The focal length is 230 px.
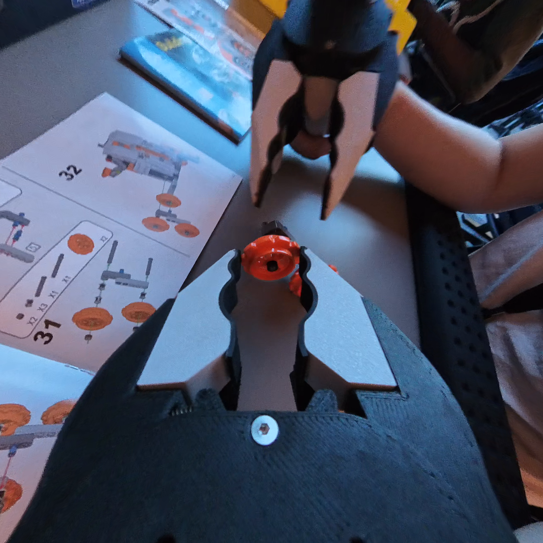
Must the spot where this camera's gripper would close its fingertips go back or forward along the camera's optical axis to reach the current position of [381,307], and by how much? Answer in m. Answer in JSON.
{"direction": "forward", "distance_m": 0.084}

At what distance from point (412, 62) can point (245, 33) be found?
777 mm

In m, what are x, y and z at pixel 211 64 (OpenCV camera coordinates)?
(-0.066, -0.231, 0.253)

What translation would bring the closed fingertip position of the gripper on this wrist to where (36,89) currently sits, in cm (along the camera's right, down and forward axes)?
(-16.6, -11.4, 0.8)

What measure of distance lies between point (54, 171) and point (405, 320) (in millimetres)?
321

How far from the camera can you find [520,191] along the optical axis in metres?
0.278

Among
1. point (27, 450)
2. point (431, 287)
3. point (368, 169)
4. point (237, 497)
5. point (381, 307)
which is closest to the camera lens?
point (237, 497)

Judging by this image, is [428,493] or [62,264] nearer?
[428,493]

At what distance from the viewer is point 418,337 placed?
24.4 centimetres

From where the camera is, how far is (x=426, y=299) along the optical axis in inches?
10.15

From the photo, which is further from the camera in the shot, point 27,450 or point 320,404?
point 27,450

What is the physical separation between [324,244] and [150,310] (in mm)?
167

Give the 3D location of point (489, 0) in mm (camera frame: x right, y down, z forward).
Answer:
(636, -790, 665)

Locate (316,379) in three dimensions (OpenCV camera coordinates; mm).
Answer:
(14, 34, 71)

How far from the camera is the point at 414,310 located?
0.257 meters

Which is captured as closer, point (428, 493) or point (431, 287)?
point (428, 493)

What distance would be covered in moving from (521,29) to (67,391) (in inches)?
47.86

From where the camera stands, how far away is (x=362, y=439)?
0.049m

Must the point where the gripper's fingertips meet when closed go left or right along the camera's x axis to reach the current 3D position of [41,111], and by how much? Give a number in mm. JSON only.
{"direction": "left", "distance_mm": 158}

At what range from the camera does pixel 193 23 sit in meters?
0.265

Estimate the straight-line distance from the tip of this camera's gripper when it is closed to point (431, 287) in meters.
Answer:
0.216

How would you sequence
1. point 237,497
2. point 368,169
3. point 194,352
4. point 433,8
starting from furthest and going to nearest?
point 433,8
point 368,169
point 194,352
point 237,497

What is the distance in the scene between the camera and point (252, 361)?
0.159m

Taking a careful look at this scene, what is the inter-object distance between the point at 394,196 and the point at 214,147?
0.261 meters

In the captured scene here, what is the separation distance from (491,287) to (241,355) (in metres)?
0.334

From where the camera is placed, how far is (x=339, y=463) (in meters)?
0.045

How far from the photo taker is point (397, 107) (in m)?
0.258
